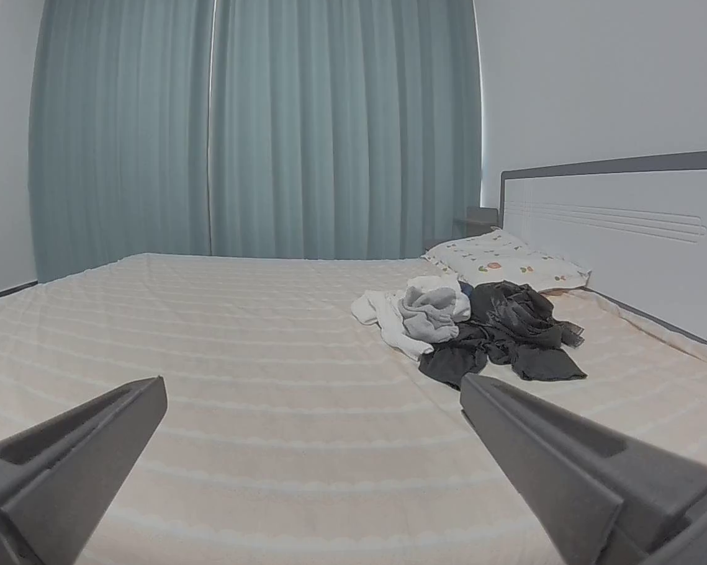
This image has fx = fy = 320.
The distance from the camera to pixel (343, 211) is 190 cm.
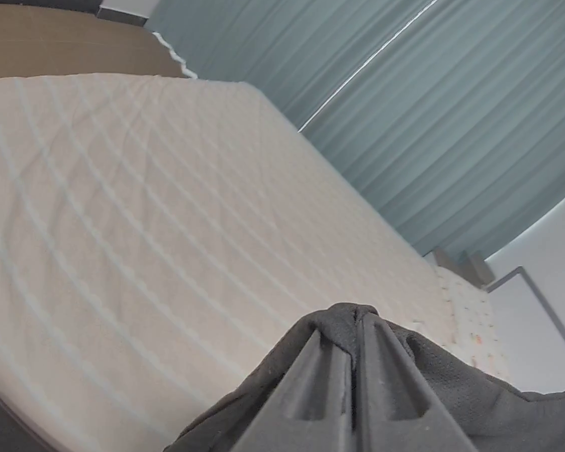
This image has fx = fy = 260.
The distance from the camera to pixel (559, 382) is 65 cm.
